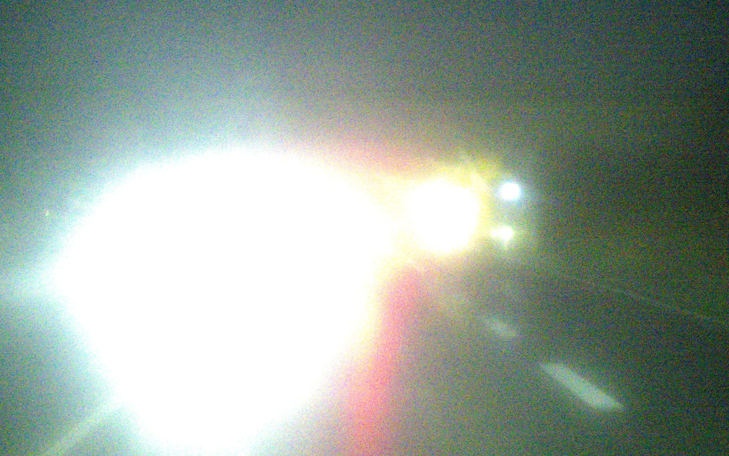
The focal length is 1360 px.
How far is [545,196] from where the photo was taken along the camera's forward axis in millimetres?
57099

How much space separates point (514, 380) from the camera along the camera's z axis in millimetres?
57061

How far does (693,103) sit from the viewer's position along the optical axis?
186 feet

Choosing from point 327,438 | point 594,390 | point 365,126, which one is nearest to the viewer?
point 327,438

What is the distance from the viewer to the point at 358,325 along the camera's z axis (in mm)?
26894

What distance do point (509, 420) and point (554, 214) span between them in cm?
4777

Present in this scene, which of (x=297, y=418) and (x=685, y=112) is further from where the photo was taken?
(x=685, y=112)

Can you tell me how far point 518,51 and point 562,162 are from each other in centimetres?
496

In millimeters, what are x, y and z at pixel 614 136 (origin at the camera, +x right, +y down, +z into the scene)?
(10458, -3814, 56657)

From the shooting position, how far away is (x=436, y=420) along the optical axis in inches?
392

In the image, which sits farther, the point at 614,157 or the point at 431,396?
the point at 614,157

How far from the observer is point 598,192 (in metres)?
56.8

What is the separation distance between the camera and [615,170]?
56.6m

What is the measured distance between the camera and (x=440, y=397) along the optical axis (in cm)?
1085

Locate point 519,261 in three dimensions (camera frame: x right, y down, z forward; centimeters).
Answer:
(652, 139, 5723)

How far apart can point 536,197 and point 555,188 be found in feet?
2.74

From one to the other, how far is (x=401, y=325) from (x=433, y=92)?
1235 inches

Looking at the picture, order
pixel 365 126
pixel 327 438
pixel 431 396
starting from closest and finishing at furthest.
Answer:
pixel 327 438 < pixel 431 396 < pixel 365 126

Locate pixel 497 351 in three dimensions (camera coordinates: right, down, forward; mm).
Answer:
(5613, 5176, 57269)

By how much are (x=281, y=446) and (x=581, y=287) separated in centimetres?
4912

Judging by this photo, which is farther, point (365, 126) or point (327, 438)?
point (365, 126)

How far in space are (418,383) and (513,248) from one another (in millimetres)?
45596

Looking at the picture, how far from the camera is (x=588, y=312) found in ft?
186
